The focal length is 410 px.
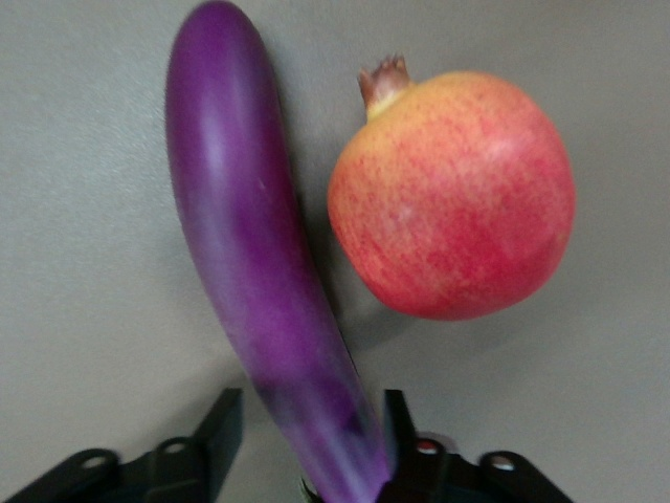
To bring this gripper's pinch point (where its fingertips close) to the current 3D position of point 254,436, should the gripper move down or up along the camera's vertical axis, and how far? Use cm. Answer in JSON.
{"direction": "down", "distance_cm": 1.9}

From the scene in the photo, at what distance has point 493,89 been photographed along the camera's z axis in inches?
4.27

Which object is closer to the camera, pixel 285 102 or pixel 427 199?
pixel 427 199

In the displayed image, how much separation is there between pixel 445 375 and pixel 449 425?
2.7 centimetres

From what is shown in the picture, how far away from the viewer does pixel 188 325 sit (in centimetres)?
16.8

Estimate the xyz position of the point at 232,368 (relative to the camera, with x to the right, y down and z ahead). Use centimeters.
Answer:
(-4.5, 4.8, 17.4)

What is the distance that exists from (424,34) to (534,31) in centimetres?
4.7

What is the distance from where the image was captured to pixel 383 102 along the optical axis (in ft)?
0.391

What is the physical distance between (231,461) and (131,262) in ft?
0.280

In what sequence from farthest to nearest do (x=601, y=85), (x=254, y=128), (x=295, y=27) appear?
(x=601, y=85), (x=295, y=27), (x=254, y=128)

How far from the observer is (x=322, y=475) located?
0.157 m

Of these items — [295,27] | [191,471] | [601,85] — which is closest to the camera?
[191,471]

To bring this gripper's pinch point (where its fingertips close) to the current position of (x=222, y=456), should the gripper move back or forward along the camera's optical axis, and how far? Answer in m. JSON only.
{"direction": "back", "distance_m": 0.029}

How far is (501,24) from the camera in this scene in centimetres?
16.2

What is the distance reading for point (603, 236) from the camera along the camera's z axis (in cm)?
18.4

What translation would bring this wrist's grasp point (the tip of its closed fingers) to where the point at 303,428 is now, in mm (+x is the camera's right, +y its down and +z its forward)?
(-3, 1, -14)

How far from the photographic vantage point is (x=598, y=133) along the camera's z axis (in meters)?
0.175

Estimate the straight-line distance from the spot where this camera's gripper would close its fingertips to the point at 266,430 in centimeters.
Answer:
3.2

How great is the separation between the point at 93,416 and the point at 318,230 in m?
0.124

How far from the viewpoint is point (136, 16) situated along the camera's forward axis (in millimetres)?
145

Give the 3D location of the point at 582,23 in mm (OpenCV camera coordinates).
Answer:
(100, -95, 165)

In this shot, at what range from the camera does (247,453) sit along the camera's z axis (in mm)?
183

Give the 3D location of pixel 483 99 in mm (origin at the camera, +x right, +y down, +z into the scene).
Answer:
(39, -42, 108)

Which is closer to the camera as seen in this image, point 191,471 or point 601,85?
point 191,471

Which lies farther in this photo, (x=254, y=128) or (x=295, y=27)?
(x=295, y=27)

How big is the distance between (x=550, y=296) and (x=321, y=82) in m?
0.138

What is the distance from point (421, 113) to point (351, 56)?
63mm
